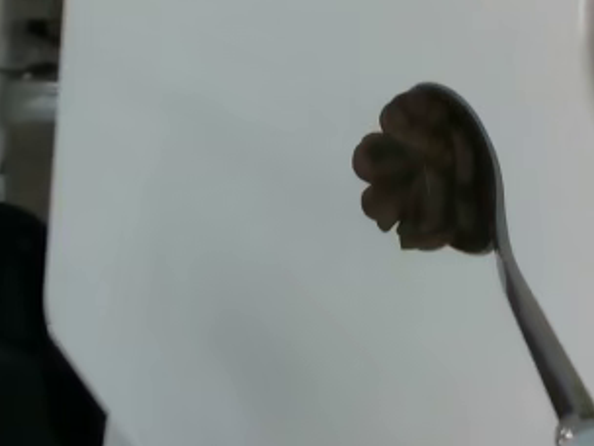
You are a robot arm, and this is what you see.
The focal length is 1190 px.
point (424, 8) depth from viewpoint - 43.5cm
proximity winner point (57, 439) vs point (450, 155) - point (450, 155)
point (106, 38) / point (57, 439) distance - 139.8cm
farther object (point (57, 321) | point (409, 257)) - point (57, 321)
